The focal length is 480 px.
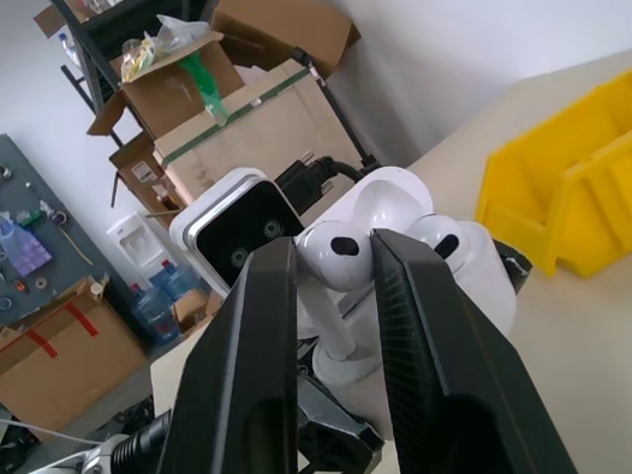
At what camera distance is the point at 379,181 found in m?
0.128

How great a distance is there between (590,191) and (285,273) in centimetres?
32.2

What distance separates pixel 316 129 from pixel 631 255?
0.891m

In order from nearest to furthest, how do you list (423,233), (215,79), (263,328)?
(263,328)
(423,233)
(215,79)

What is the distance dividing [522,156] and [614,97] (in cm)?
10.3

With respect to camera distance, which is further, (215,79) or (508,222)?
(215,79)

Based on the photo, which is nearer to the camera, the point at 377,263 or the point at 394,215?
the point at 377,263

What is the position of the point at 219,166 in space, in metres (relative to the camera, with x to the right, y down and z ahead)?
(-0.217, -0.159, 1.056)

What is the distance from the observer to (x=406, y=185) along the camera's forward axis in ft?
0.420

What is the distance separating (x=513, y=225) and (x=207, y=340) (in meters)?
0.370

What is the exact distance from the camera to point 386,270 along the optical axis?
0.087 m

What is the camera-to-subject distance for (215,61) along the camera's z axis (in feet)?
3.452

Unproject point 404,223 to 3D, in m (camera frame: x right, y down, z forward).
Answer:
(0.024, -0.004, 0.128)

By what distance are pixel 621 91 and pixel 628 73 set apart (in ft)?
0.055

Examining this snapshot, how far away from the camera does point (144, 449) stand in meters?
0.276

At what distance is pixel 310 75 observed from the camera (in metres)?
1.142

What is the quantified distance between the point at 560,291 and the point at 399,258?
31.9cm

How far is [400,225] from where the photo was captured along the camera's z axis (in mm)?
128

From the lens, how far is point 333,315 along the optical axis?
11.1 cm

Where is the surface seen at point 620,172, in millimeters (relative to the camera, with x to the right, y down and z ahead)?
(212, -45, 329)

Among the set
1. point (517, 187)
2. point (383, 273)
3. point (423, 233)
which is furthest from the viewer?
point (517, 187)

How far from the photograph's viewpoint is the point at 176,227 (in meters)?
0.205

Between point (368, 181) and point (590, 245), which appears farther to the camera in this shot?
point (590, 245)
